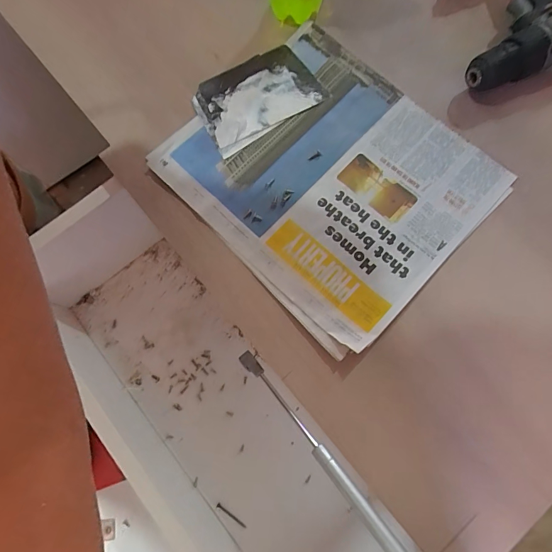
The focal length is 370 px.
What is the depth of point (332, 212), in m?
0.40
